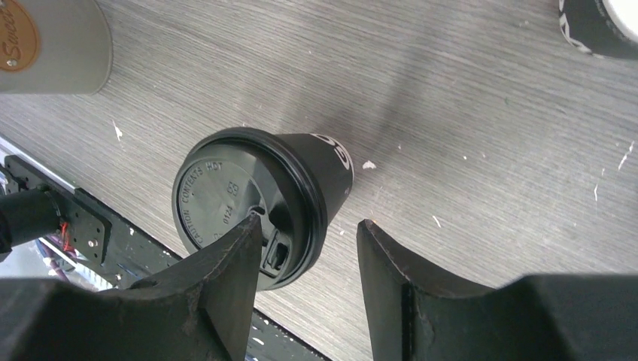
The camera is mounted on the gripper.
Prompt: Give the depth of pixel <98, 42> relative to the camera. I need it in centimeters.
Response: 31.4 cm

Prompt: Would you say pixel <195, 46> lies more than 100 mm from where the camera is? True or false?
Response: True

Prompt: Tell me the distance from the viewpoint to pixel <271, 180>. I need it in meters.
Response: 0.149 m

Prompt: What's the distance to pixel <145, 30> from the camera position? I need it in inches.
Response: 12.0 in

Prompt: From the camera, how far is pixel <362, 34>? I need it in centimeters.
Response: 22.9 cm

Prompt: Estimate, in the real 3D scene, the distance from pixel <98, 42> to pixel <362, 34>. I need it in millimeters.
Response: 261 mm

